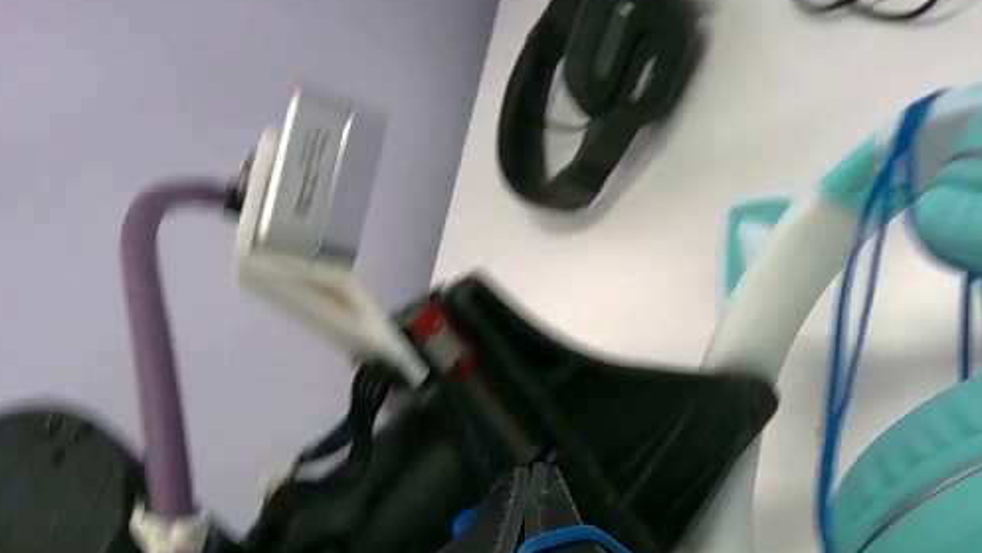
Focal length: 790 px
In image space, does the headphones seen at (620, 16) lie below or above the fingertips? The headphones seen at (620, 16) appears above the fingertips in the image.
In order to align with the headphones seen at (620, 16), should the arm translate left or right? The answer is right.
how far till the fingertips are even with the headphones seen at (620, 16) Estimated 35.5 cm.
